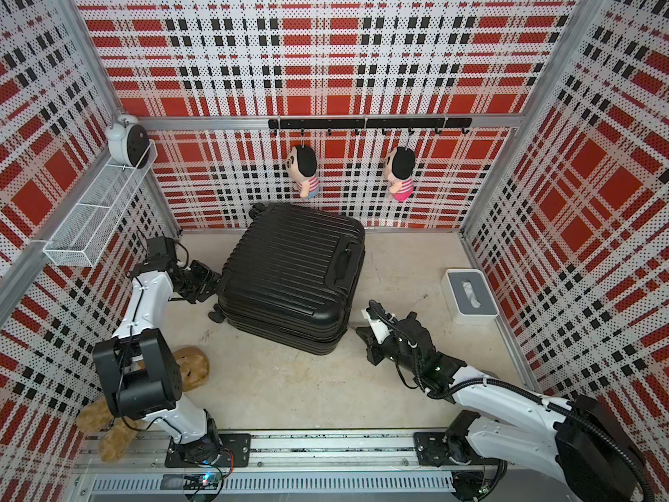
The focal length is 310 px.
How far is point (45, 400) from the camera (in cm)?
65.8
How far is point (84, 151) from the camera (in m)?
0.778
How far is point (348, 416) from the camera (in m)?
0.805
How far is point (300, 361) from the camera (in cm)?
90.0
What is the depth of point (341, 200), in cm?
120.2
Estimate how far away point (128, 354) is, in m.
0.479
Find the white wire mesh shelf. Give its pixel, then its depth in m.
(84, 235), 0.705 m
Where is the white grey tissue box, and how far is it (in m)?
(469, 299), 0.970 m
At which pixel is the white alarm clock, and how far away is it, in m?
(128, 141), 0.795 m
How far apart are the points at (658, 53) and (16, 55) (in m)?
1.241
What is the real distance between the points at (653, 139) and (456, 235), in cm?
66.6
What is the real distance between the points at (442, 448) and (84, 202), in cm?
103.6
